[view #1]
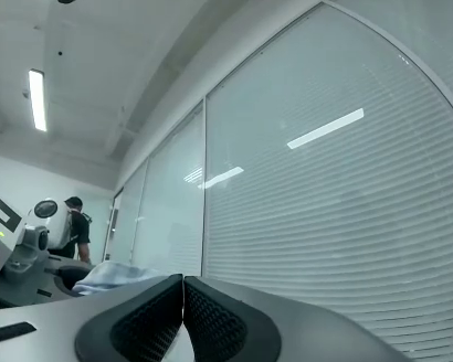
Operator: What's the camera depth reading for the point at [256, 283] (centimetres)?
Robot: Approx. 54.9 centimetres.
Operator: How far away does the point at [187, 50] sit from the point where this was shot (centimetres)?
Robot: Approx. 179.6 centimetres.
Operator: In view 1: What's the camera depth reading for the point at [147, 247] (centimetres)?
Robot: Approx. 119.7 centimetres.
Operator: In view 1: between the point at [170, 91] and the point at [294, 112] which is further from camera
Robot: The point at [170, 91].
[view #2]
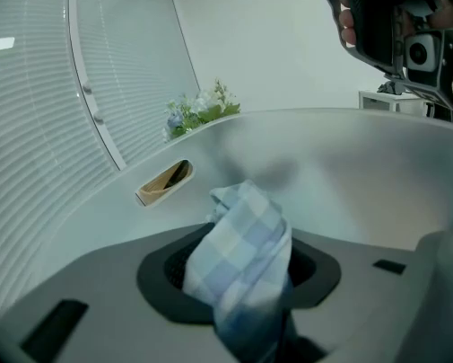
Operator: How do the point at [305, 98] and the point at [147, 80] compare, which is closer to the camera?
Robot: The point at [147, 80].
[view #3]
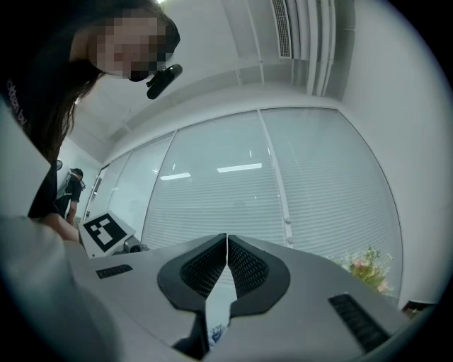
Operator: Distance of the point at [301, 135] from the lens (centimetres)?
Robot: Approx. 76.3 centimetres.
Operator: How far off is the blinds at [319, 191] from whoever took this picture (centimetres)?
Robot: Approx. 54.0 centimetres.
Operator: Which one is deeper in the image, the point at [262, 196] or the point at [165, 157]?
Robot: The point at [165, 157].
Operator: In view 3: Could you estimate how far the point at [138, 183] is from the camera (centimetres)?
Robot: Approx. 100.8 centimetres.
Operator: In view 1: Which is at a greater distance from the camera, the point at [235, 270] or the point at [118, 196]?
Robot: The point at [118, 196].
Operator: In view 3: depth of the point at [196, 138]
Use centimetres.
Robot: Approx. 108.7 centimetres.
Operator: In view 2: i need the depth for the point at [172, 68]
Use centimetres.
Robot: Approx. 70.1 centimetres.
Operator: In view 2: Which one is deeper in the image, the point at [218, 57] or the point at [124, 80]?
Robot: The point at [218, 57].
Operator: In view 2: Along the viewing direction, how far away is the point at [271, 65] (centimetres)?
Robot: Approx. 91.8 centimetres.
